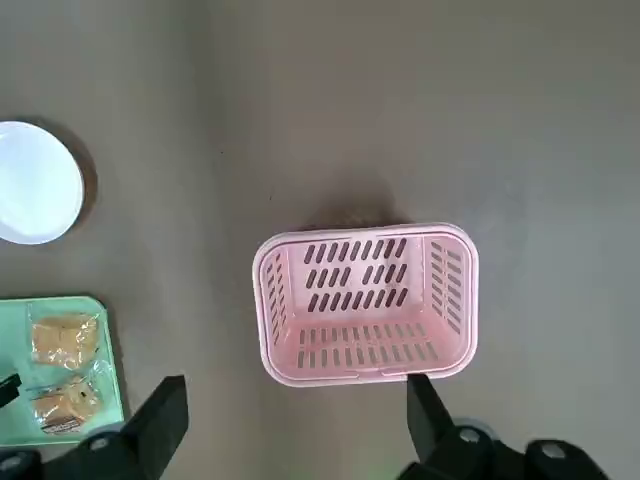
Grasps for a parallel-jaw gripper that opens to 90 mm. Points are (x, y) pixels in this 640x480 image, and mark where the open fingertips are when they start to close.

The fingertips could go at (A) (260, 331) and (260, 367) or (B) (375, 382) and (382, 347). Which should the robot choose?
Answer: B

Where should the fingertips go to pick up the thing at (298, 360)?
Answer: [[332, 217], [335, 245]]

